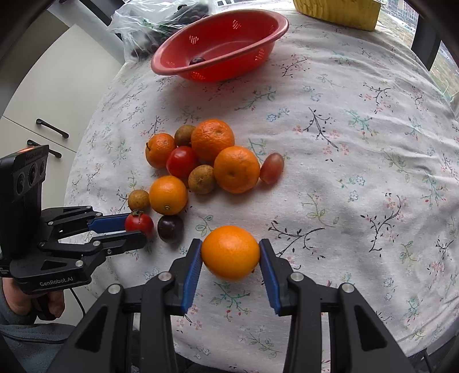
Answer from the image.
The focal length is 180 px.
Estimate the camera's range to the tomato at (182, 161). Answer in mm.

That's 151 mm.

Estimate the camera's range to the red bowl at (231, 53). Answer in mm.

That's 125 mm.

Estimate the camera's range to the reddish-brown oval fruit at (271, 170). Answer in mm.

That's 136 mm.

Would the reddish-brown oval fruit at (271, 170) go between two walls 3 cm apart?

yep

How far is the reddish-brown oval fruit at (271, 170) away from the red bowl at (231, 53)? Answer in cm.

That's roughly 11.9 cm.

